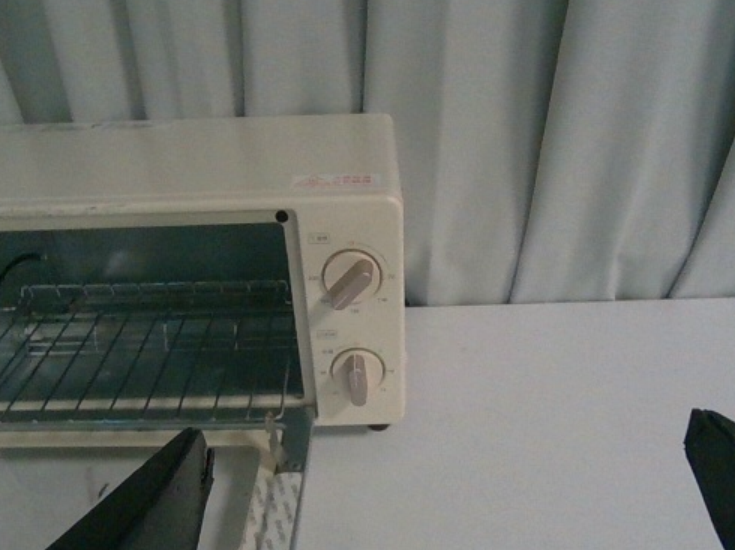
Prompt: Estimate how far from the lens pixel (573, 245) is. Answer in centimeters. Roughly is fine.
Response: ~58 centimeters.

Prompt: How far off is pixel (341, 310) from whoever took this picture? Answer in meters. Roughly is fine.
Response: ~0.38 meters.

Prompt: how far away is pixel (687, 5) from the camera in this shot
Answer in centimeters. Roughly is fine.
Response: ~47 centimeters.

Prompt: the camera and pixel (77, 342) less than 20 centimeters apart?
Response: No.

